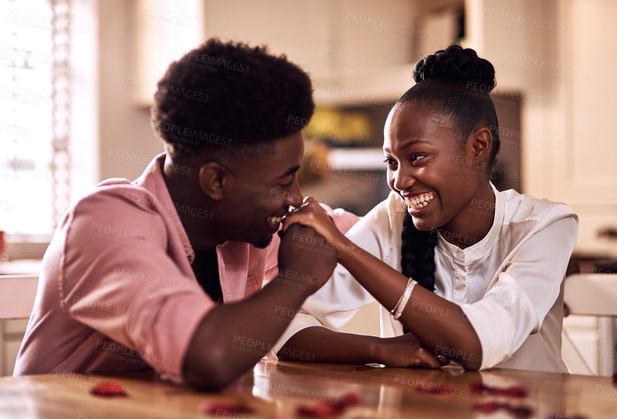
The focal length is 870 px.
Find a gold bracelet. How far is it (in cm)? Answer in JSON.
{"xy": [405, 298], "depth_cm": 138.0}
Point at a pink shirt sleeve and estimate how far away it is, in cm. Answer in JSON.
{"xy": [131, 280], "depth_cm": 114.9}
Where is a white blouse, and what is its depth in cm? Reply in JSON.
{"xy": [472, 280], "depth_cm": 164.2}
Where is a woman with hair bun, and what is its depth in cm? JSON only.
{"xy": [448, 237], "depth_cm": 168.7}
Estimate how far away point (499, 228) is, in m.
1.624
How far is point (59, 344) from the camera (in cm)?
133.1
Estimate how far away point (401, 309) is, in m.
1.382
